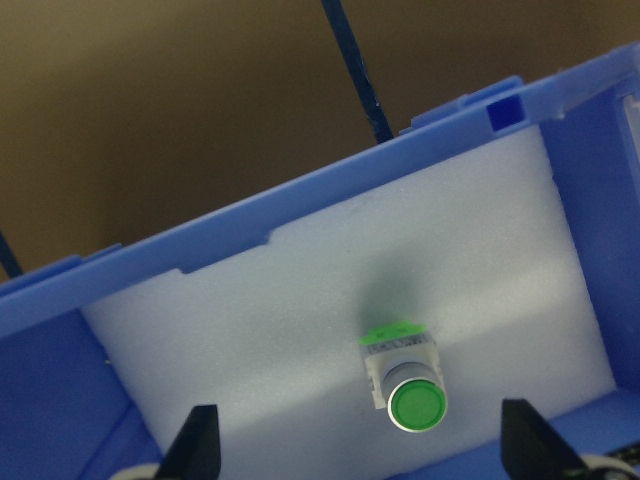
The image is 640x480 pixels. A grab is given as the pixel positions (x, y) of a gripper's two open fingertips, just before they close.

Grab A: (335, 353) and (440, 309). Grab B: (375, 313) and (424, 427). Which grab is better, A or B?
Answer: B

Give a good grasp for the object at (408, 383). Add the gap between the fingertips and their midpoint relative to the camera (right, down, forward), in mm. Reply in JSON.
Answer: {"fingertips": [[351, 388], [455, 348]], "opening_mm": 68, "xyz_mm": [48, 78, 280]}

